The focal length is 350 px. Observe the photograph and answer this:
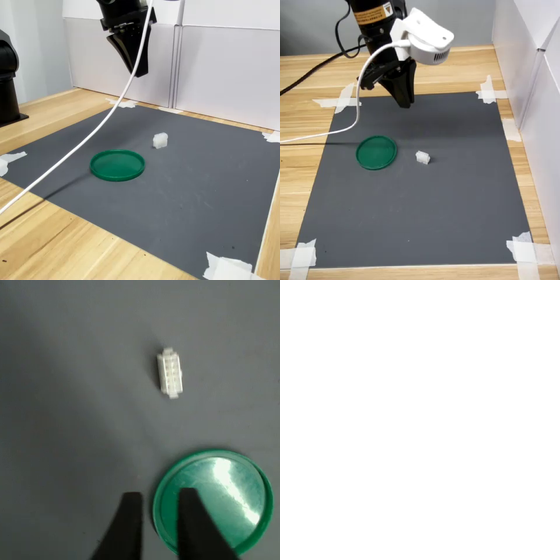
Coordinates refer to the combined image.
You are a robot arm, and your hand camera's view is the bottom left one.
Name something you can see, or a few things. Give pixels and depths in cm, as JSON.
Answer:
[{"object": "white terminal", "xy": [169, 373], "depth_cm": 21.5}, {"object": "green lid", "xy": [230, 484], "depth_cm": 25.2}]

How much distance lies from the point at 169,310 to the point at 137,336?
2.6 cm

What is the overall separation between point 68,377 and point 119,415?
0.139 feet

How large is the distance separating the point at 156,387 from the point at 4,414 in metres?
0.102

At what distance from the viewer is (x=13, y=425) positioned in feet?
0.785

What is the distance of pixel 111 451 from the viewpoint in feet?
0.807

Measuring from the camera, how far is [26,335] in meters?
0.229

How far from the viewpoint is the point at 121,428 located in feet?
0.797

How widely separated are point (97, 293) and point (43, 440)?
0.103 m

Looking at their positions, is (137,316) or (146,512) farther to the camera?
(146,512)

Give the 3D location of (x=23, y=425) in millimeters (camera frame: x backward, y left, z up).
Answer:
(-239, 78, -4)

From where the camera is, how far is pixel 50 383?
23.5 cm

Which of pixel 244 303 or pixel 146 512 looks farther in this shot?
pixel 146 512

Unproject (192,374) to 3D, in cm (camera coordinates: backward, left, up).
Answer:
(-23.8, -3.6, 3.0)

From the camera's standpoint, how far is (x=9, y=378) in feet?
0.765

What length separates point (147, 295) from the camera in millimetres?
227

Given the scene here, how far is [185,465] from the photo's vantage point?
247mm
